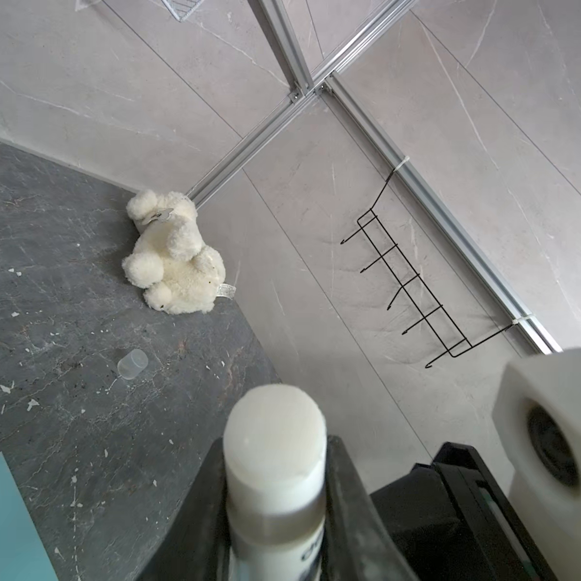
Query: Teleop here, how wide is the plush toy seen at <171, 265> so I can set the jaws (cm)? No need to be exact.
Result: About 13 cm
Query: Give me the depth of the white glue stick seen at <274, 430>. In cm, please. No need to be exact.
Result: About 7 cm
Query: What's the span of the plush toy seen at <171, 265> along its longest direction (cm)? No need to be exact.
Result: About 21 cm
